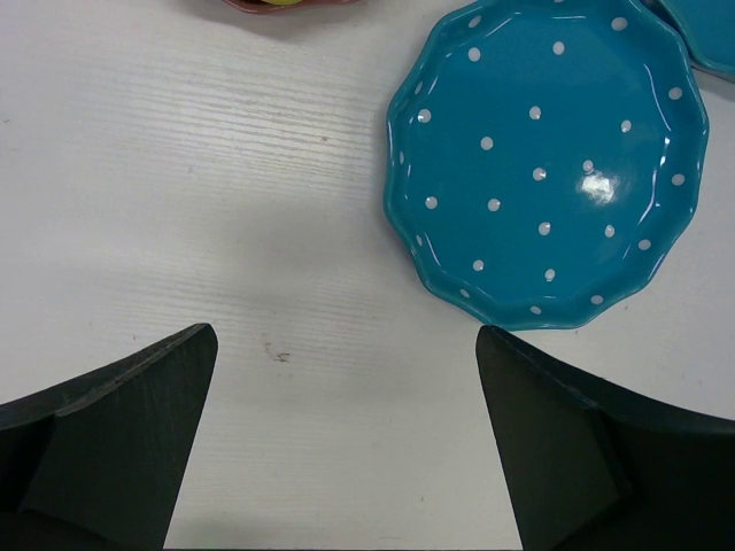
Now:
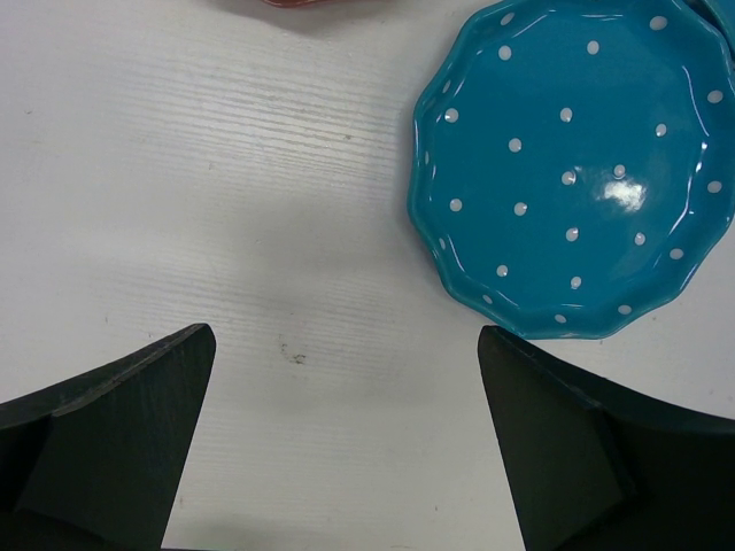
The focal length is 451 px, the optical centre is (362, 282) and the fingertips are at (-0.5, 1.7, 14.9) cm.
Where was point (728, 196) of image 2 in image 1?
[691, 189]
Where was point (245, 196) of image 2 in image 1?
[225, 199]
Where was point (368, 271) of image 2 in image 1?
[347, 269]
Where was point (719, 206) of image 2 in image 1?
[683, 198]
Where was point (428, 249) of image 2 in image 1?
[406, 246]
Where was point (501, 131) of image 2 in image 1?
[473, 130]
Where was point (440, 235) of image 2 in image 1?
[417, 232]
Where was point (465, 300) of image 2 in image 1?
[443, 294]
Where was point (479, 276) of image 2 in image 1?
[456, 271]
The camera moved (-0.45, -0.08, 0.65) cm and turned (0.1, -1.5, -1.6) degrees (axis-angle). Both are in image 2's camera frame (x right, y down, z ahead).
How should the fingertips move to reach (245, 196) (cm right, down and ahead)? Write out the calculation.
Same point in image 1: (225, 199)
Lens distortion: small
Corrected for the turn = (225, 199) rotated by (-0.1, 1.5, 1.6) degrees = (240, 197)
Shift in x = 240 - 245 = -5 px, too small to triangulate
Depth by eye ~ 24.3 cm
Right of the camera = (x - centre x) * depth / focal length = (245 - 362) * 24.3 / 451 = -6.3 cm
Down from the camera = (y - centre y) * depth / focal length = (196 - 282) * 24.3 / 451 = -4.6 cm
Offset = (right, down, depth) - fingertips = (-6.3, -4.6, 24.3) - (-0.5, 1.7, 14.9) = (-5.8, -6.3, 9.4) cm
Would the fingertips close on that exact spot? no
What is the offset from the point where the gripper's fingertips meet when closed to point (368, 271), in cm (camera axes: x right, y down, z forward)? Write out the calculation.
Same point in image 1: (347, 269)
Lens distortion: small
Corrected for the turn = (347, 269) rotated by (-0.1, 1.5, 1.6) degrees = (359, 270)
Shift in x = 359 - 368 = -9 px, too small to triangulate
Depth by eye ~ 26.0 cm
Right of the camera = (x - centre x) * depth / focal length = (368 - 362) * 26.0 / 451 = 0.3 cm
Down from the camera = (y - centre y) * depth / focal length = (271 - 282) * 26.0 / 451 = -0.6 cm
Offset = (right, down, depth) - fingertips = (0.3, -0.6, 26.0) - (-0.5, 1.7, 14.9) = (0.8, -2.3, 11.1) cm
Would the fingertips close on that exact spot? no
